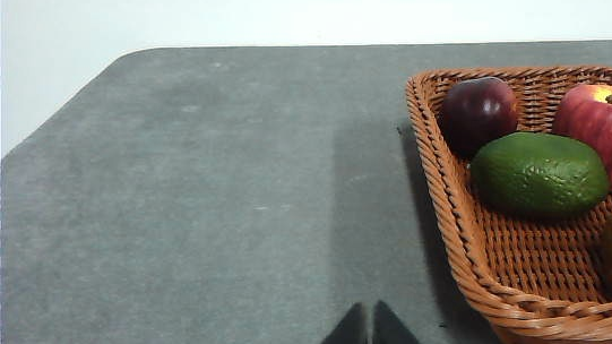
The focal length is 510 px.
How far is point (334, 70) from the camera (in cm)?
61.3
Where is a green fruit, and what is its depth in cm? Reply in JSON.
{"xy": [532, 175], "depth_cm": 31.1}
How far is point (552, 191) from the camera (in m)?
0.309
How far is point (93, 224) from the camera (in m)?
0.350
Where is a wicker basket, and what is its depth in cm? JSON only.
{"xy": [526, 275], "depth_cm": 29.5}
